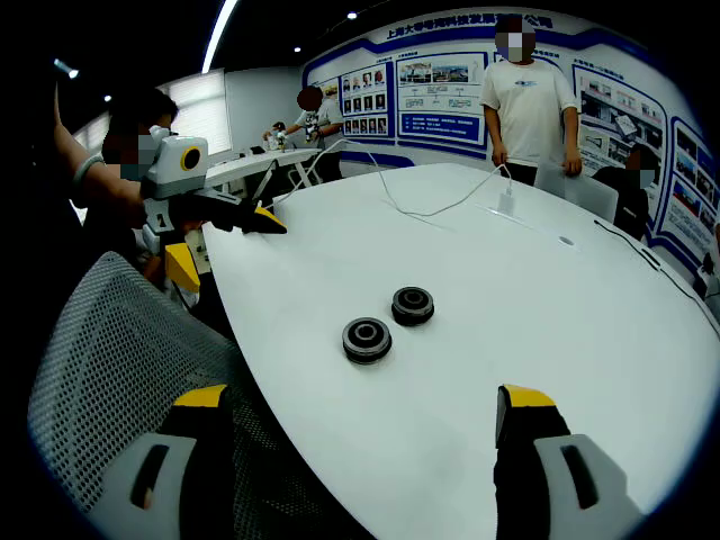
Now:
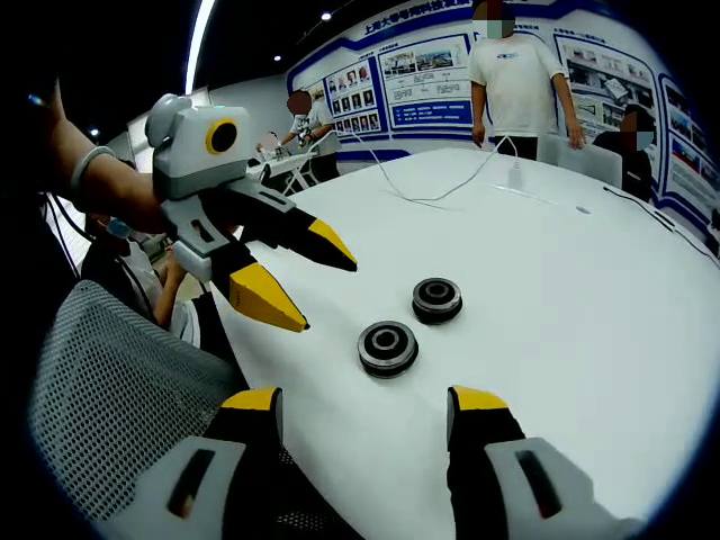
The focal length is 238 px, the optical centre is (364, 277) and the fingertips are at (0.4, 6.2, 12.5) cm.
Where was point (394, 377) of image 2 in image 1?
[370, 364]
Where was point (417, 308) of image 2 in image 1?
[395, 310]
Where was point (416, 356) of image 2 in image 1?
[389, 347]
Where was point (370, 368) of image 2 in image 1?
[351, 354]
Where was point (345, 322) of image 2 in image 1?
[332, 314]
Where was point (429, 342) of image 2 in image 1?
[402, 339]
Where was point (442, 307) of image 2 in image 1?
[416, 312]
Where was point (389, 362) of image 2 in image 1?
[367, 350]
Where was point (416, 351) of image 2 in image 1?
[390, 344]
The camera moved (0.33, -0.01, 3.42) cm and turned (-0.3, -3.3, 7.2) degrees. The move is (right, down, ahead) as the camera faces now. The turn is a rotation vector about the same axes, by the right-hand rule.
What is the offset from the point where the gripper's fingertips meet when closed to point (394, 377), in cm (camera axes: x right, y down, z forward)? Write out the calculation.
Same point in image 1: (370, 364)
Lens distortion: too large to triangulate
Depth ≈ 16.0 cm
Right of the camera ≈ 2.1 cm
Down from the camera ≈ 7.2 cm
From the fingertips = (right, down, depth) - fingertips = (2.1, 7.2, 16.0) - (0.4, 6.2, 12.5) = (1.7, 1.0, 3.5) cm
Would the fingertips close on that exact spot? no
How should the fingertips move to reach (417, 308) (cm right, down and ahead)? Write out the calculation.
Same point in image 1: (395, 310)
Lens distortion: small
With the camera's turn undone = (395, 310) rotated by (0.3, 3.3, -7.2) degrees = (413, 304)
Disparity in x = 413 - 417 = -4 px, too small to triangulate
Depth ≈ 19.7 cm
Right of the camera ≈ 4.5 cm
Down from the camera ≈ 2.7 cm
From the fingertips = (right, down, depth) - fingertips = (4.5, 2.7, 19.7) - (0.4, 6.2, 12.5) = (4.1, -3.5, 7.2) cm
Would the fingertips close on that exact spot? no
